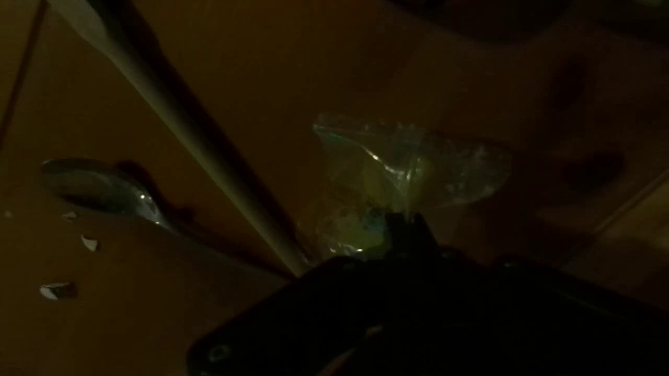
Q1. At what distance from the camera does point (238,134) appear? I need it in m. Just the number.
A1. 0.208

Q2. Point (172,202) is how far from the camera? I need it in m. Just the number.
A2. 0.228

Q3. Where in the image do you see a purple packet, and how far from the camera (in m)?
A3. no purple packet in this image

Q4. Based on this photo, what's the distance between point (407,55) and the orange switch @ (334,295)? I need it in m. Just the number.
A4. not visible

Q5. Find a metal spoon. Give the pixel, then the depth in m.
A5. (94,188), 0.207 m

